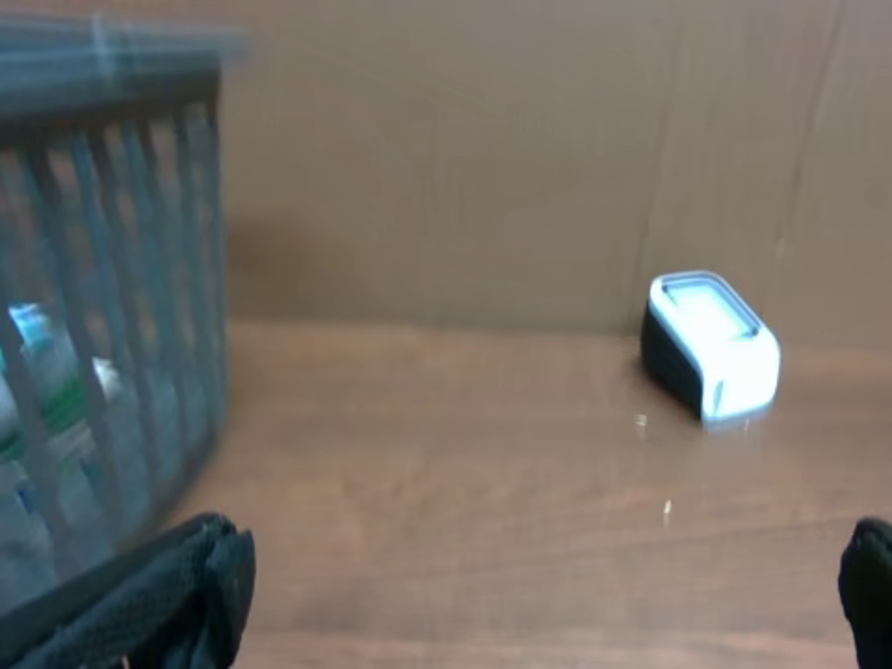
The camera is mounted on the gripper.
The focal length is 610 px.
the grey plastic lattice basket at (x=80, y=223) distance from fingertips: 246 millimeters
